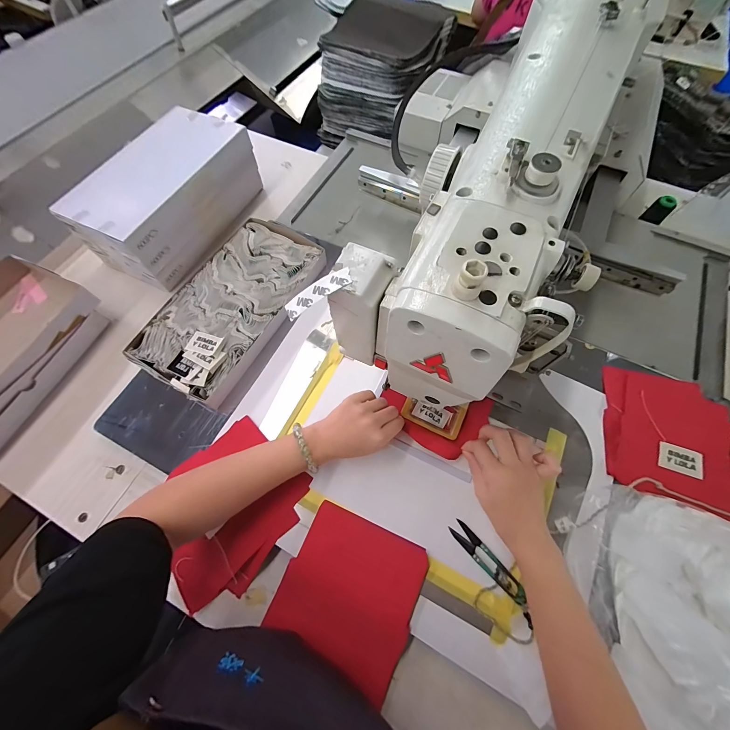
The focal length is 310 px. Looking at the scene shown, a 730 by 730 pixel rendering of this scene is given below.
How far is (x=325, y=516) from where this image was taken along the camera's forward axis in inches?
15.55

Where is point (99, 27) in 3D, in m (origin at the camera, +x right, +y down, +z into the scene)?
(-0.939, -1.194, 1.094)

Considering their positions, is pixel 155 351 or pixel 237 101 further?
pixel 237 101

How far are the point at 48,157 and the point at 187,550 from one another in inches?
40.59

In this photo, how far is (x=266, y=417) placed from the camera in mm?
451

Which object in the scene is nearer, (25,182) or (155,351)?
(155,351)

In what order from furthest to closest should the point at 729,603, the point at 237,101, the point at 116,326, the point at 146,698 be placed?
the point at 237,101, the point at 116,326, the point at 729,603, the point at 146,698

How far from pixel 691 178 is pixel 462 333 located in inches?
58.25

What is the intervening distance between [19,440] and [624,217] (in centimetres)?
109.9

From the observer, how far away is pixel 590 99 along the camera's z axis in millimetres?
316

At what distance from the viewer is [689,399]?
44.8cm

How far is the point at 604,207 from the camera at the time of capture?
0.54 metres

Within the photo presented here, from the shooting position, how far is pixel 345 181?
0.67 metres

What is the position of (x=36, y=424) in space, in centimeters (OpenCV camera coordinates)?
(-48.5, 8.8, 45.7)

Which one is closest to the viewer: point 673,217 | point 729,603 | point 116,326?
point 729,603

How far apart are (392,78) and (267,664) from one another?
3.419 feet

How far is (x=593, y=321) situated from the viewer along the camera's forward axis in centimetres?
51.7

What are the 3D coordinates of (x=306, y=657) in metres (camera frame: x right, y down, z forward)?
(-0.056, 0.284, 0.300)

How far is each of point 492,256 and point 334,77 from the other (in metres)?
0.83

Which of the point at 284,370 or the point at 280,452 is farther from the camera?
the point at 284,370

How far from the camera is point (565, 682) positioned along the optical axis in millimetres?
283

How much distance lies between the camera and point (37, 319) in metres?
0.51

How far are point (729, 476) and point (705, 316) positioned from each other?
0.27m
